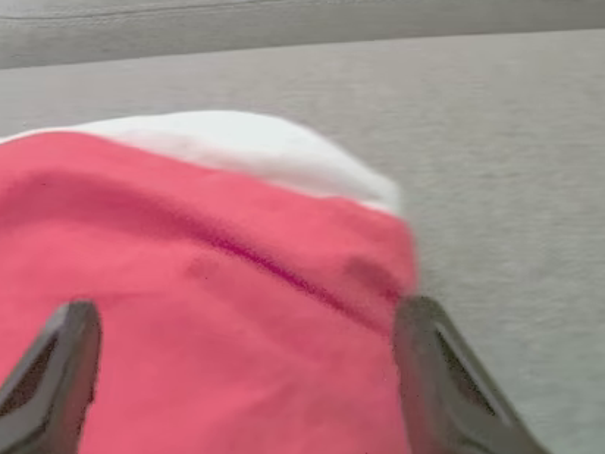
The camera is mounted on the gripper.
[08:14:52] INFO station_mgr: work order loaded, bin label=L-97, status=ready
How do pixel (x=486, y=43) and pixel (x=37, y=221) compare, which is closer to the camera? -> pixel (x=37, y=221)
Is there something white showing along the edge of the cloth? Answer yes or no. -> Yes, there is.
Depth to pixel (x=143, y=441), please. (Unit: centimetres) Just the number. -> 13.3
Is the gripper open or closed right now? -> It's open.
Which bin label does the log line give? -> L-97
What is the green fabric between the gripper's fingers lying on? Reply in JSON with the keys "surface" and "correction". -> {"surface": "a grey, fabric-like surface", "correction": "the fabric between the fingers is pinkish red, not green"}
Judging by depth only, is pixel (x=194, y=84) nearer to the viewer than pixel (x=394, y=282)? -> nope
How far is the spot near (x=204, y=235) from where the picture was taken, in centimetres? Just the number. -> 16.8
